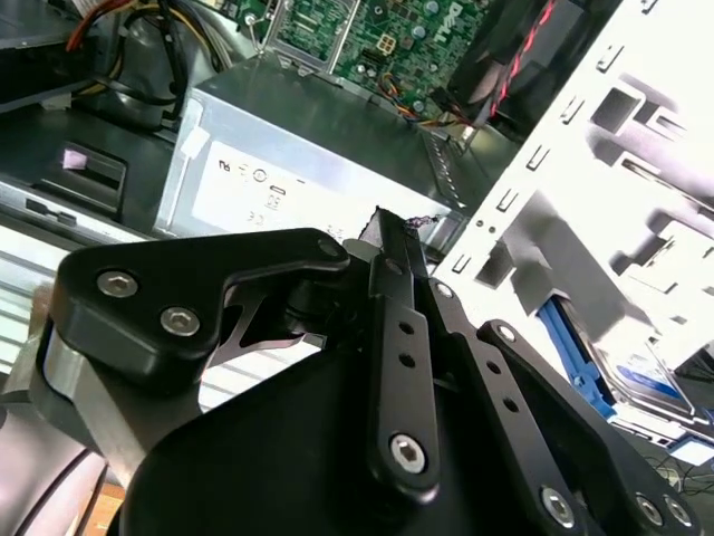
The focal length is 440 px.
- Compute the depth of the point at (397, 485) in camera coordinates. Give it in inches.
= 2.3
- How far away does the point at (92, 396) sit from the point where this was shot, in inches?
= 2.9
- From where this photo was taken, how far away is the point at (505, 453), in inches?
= 2.8
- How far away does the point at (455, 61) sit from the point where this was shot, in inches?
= 12.1
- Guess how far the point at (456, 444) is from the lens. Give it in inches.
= 3.1
